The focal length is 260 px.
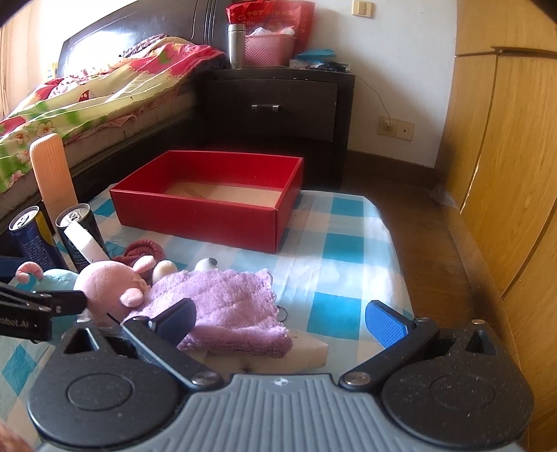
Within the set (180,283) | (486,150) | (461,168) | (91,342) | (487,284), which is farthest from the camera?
(461,168)

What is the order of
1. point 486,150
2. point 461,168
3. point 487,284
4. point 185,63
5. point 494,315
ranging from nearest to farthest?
1. point 494,315
2. point 487,284
3. point 486,150
4. point 185,63
5. point 461,168

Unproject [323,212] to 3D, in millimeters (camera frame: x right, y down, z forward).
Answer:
(69, -47, 419)

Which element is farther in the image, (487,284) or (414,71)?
(414,71)

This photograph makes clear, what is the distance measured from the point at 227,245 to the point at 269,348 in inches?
8.64

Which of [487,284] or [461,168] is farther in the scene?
[461,168]

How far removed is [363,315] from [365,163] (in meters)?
1.050

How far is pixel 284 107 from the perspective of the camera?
74.8cm

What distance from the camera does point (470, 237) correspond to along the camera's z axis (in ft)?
2.173

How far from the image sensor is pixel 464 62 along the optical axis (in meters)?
0.633

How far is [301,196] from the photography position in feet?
1.517

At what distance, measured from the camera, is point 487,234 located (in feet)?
1.822

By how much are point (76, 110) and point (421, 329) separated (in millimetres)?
706

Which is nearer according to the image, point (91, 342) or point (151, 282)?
point (91, 342)

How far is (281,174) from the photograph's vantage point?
1.502 feet

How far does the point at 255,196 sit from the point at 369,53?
0.942 metres

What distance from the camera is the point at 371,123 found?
3.449 ft

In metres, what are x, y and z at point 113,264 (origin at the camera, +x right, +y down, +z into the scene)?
(-0.140, 0.019, 0.184)

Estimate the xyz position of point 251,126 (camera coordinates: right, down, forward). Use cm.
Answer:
(-9.9, -39.2, 81.4)

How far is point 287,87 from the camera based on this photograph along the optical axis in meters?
0.703

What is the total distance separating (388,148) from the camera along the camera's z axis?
3.593 feet

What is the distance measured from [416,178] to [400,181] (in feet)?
0.271

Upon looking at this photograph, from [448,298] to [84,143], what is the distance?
1003 mm
